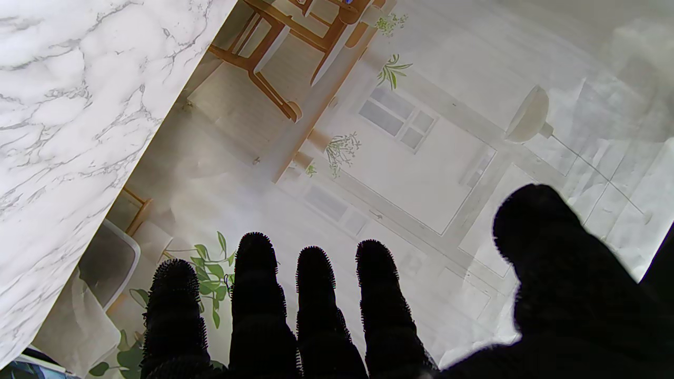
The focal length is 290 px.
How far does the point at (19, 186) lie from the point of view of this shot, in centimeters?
26.0 cm.

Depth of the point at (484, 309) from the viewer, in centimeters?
61.6 cm.

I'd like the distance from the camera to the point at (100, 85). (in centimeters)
27.4 cm.

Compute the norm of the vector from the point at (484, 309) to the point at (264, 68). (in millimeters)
721 mm.

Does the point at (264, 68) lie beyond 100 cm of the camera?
No.

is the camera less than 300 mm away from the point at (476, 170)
No.

